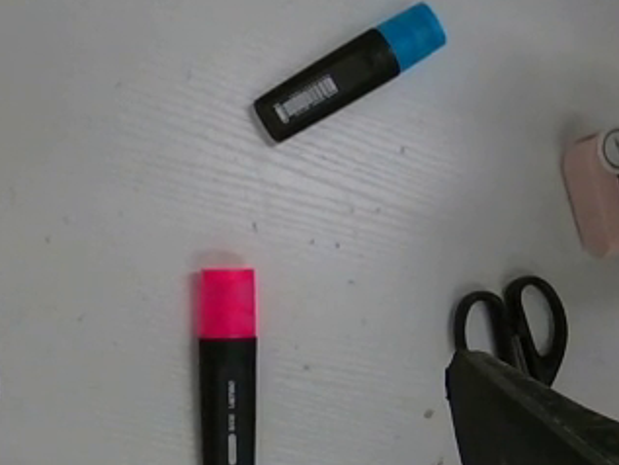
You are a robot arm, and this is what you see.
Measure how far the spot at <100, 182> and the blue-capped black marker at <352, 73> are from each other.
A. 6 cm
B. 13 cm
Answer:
B
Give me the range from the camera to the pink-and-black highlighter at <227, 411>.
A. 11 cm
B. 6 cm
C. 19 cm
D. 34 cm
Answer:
D
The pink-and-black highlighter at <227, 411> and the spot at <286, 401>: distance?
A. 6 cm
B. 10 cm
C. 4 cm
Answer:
C
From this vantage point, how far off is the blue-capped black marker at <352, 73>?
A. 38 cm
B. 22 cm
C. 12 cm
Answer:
A
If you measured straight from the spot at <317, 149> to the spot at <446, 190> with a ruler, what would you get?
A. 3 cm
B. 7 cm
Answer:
B
